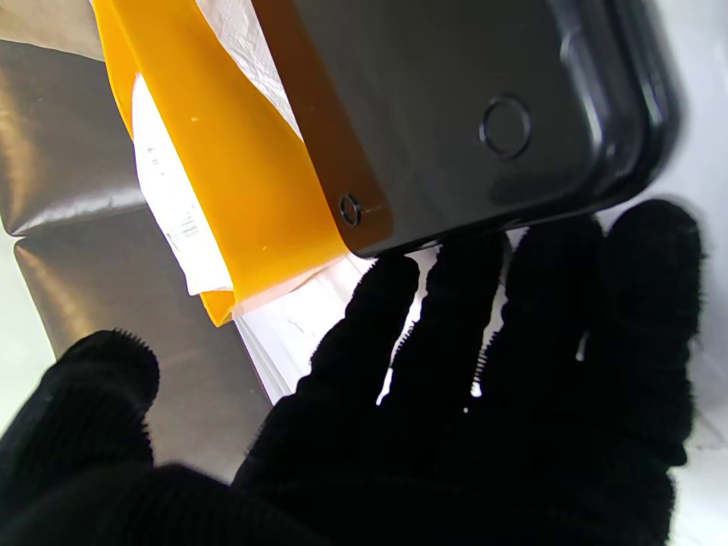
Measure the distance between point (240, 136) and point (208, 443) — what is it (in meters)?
0.413

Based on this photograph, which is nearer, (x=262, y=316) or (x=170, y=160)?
(x=170, y=160)

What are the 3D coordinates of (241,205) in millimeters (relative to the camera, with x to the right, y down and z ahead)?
(-49, -27, 166)

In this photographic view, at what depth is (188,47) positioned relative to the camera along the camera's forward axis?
17.3 centimetres

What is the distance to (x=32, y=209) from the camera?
1.513ft

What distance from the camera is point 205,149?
0.164 meters

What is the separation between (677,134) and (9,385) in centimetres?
54.9

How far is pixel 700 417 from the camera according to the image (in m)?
0.094

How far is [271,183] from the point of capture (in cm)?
17.4

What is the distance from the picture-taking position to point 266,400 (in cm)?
51.7

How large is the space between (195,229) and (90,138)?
42.5 centimetres

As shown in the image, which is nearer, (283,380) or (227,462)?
(283,380)

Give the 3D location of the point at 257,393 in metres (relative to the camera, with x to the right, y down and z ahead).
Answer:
(-0.134, 0.152, 0.514)

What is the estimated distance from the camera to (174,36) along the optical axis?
6.76 inches

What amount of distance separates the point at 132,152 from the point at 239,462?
1.369ft

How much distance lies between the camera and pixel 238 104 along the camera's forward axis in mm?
176

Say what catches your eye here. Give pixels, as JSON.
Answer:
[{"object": "cover", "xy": [469, 107]}]

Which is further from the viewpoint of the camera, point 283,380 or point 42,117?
point 42,117
